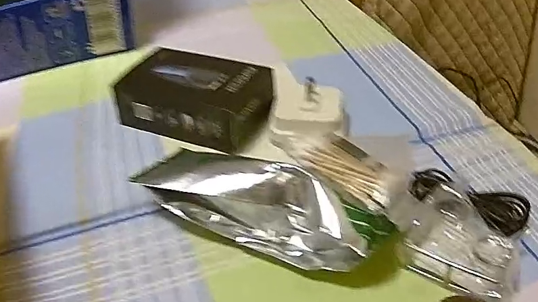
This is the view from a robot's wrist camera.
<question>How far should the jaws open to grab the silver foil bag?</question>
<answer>The real-world width of the silver foil bag is close to 2.3 inches.</answer>
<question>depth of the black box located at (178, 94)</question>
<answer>The image puts the black box located at (178, 94) at a depth of 15.7 inches.</answer>
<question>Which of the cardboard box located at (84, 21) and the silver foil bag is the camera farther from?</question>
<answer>Of the pair the cardboard box located at (84, 21) and the silver foil bag, the one farther out is the cardboard box.</answer>
